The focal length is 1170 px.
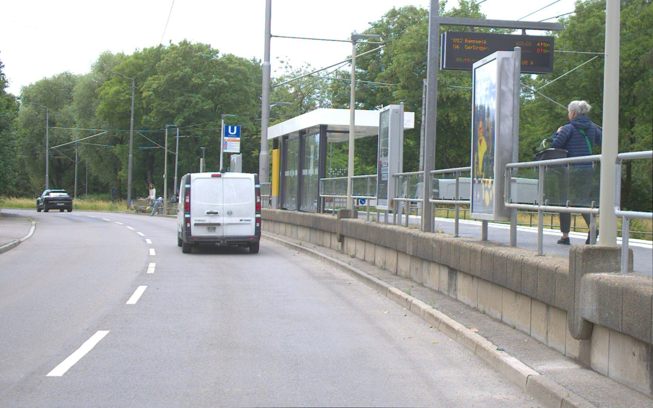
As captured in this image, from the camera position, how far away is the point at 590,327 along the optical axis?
28.9 feet

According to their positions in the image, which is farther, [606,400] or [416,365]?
[416,365]

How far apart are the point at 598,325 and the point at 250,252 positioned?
20316 mm

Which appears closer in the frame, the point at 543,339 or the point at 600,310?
the point at 600,310

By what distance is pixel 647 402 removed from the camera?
7753 millimetres

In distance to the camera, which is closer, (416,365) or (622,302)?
(622,302)

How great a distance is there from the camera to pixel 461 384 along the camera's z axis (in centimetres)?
935

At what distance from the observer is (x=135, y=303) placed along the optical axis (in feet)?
51.4

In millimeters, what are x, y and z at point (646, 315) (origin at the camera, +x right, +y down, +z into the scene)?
(2081, 742, 7539)

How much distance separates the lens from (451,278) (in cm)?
1546

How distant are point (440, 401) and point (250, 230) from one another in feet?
61.0

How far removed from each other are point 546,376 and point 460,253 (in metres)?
5.38

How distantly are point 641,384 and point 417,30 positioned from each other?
69477 mm

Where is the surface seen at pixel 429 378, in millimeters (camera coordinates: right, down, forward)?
(869, 1474, 9660)

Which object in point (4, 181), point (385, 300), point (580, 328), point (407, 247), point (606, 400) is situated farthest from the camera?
point (4, 181)

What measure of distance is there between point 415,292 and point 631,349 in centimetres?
816

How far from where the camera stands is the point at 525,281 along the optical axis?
11.0 metres

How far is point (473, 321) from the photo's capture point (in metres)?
12.7

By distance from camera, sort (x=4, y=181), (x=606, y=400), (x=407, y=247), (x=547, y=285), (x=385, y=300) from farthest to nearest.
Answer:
(x=4, y=181), (x=407, y=247), (x=385, y=300), (x=547, y=285), (x=606, y=400)

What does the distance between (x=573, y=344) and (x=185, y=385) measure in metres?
3.21

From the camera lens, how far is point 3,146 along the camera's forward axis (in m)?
55.2

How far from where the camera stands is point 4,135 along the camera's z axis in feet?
180

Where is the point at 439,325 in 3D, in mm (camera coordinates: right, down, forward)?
(1314, 1414, 13229)
